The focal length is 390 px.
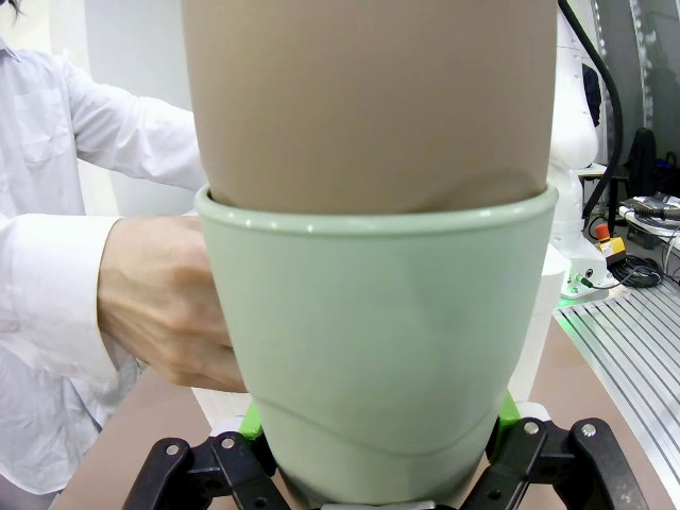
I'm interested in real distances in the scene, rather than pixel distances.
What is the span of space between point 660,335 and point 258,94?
0.843 metres

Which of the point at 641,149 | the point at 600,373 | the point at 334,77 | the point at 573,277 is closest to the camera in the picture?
the point at 334,77

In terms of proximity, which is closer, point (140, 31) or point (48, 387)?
point (48, 387)

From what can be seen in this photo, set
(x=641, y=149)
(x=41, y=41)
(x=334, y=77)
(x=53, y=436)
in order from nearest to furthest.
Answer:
(x=334, y=77) < (x=53, y=436) < (x=41, y=41) < (x=641, y=149)

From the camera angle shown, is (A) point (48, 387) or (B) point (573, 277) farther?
(B) point (573, 277)

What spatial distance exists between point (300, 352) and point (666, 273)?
1.103 m

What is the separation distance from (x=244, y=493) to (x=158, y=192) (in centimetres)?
221.5

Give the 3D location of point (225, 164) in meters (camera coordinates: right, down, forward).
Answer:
(-0.019, -0.016, 0.062)

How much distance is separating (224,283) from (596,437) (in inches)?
3.86

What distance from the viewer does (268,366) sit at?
73mm

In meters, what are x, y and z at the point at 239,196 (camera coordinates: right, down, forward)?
(-0.017, -0.011, 0.063)

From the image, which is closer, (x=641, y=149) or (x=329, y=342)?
(x=329, y=342)

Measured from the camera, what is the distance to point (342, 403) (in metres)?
0.070

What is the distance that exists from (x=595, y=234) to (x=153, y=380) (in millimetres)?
1074

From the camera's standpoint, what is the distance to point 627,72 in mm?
2729

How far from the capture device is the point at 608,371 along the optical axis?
1.735ft

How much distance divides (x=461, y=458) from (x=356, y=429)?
1.31 inches

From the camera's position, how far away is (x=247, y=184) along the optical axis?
0.200ft

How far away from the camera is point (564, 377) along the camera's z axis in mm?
372

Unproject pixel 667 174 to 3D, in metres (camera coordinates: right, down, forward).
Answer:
(2.669, -0.711, 2.269)

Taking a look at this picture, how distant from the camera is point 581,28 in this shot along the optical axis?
20.69 inches

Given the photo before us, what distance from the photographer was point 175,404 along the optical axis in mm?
434

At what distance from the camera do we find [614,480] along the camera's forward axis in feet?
0.201
